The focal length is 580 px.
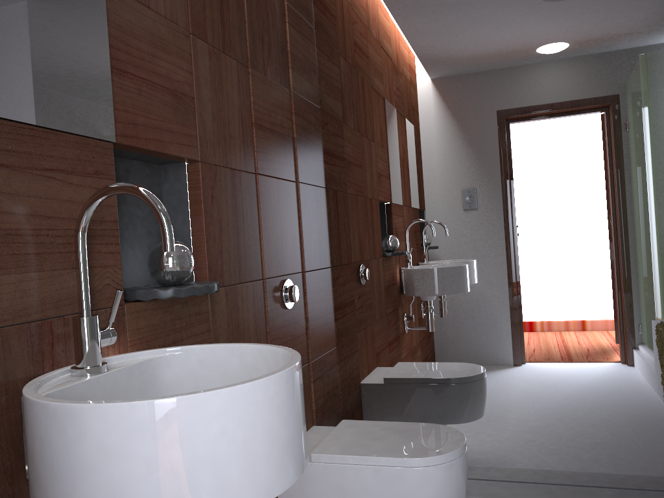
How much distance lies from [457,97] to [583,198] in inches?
22.7

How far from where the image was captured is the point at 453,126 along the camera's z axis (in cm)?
214

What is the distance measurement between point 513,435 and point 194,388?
1.43 meters

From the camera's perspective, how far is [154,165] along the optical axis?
1442mm

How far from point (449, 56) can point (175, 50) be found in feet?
3.76

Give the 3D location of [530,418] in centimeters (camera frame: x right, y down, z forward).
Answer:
(72, 61, 208)

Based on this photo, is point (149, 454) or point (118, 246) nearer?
point (149, 454)

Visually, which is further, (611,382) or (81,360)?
(611,382)

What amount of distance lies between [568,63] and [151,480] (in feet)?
6.28

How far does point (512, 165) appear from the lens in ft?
6.81

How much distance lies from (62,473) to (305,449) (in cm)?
34

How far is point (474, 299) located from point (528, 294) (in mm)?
193

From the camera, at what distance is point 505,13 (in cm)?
207

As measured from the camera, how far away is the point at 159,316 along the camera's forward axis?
1.23m

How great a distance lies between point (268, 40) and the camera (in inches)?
73.3

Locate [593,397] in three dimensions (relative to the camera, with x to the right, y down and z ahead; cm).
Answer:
(92, 52, 201)

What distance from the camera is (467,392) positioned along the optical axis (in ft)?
7.05

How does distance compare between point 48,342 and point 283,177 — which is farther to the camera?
point 283,177

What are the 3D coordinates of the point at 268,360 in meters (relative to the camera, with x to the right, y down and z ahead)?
(-0.12, 0.20, 1.04)

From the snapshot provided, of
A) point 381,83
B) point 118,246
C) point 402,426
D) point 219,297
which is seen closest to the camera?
point 118,246

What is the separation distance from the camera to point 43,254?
0.95 m

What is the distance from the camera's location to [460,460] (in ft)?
5.38

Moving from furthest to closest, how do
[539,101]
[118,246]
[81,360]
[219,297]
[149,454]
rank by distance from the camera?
[539,101]
[219,297]
[118,246]
[81,360]
[149,454]
